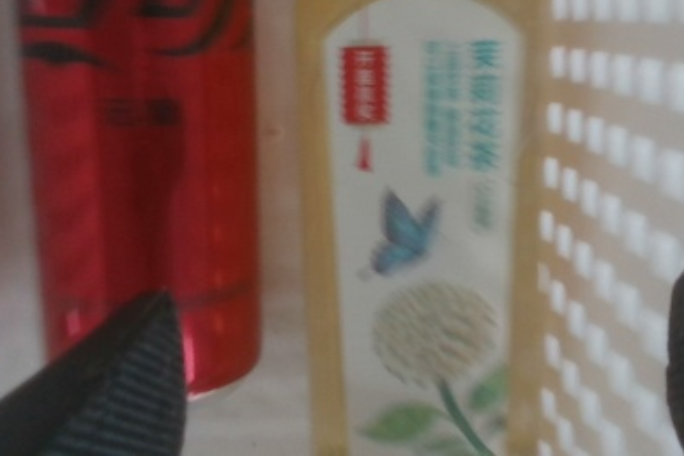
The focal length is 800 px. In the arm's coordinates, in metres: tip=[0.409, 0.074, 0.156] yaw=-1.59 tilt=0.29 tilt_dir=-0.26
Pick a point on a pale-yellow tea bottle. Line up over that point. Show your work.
Pale-yellow tea bottle: at (416, 175)
Where the gripper would land: (403, 242)
Offset right in the picture ≈ 0.004 m
Offset up in the picture ≈ 0.016 m
Picture right, in the arm's axes = (cos(yaw), sin(yaw)) = (cos(-1.59), sin(-1.59)) = (-0.019, -1.000)
Picture up, in the arm's axes = (-sin(yaw), cos(yaw)) = (1.000, -0.019)
Move = offset right * picture right + offset up * picture up = 0.004 * (-0.019, -1.000) + 0.016 * (1.000, -0.019) = (0.016, -0.004) m
New position = tip + move = (0.409, 0.074) + (0.016, -0.004) = (0.425, 0.070) m
Distance to move = sqrt(0.016^2 + (-0.004)^2) = 0.016 m
Lined up to begin with (within 0.02 m)? 0.016 < 0.02, so yes
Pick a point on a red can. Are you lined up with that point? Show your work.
Red can: at (133, 85)
Where the gripper would land: (403, 242)
Offset right in the picture ≈ -0.059 m
Offset up in the picture ≈ 0.040 m
Picture right, in the arm's axes = (cos(yaw), sin(yaw)) = (cos(-1.59), sin(-1.59)) = (-0.019, -1.000)
Picture up, in the arm's axes = (-sin(yaw), cos(yaw)) = (1.000, -0.019)
Move = offset right * picture right + offset up * picture up = -0.059 * (-0.019, -1.000) + 0.040 * (1.000, -0.019) = (0.041, 0.058) m
New position = tip + move = (0.409, 0.074) + (0.041, 0.058) = (0.450, 0.132) m
Distance to move = sqrt(0.041^2 + 0.058^2) = 0.071 m
Lined up (within 0.02 m)? 0.071 >= 0.02, so no
